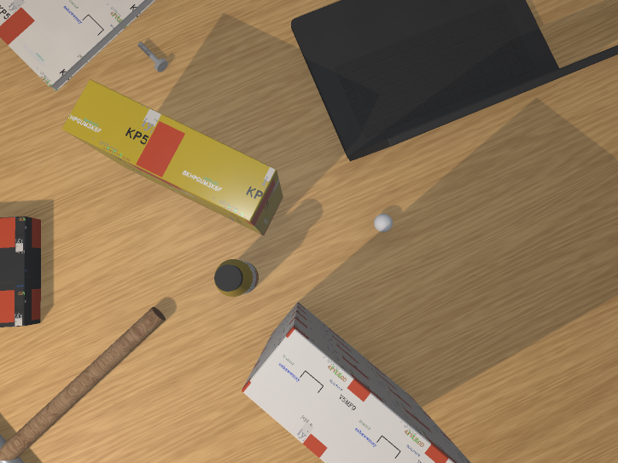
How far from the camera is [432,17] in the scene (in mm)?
623

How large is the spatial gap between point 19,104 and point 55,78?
0.226 feet

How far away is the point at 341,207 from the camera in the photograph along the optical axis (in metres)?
0.605

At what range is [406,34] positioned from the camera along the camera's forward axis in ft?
2.033

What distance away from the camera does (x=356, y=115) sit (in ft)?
1.986

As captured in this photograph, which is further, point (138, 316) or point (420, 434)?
point (138, 316)

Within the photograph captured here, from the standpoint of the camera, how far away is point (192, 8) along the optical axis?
632mm

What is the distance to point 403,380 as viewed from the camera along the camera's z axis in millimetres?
582

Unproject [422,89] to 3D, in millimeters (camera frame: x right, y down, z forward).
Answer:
(160, -200, 611)

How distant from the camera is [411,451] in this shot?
0.286m

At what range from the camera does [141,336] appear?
0.560 meters

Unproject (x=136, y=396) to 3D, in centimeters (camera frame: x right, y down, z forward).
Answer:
(-23.2, 22.1, 57.4)

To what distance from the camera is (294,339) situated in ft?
0.960

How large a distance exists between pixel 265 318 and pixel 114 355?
0.200 metres

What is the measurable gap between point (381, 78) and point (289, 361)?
0.457 metres

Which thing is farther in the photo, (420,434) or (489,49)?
(489,49)

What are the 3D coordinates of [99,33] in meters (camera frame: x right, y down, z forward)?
(-0.297, -0.280, 0.609)

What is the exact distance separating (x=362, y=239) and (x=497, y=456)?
338 mm

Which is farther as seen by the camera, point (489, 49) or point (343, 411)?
point (489, 49)

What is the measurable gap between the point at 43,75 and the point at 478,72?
0.612m

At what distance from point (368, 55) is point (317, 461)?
56.1cm
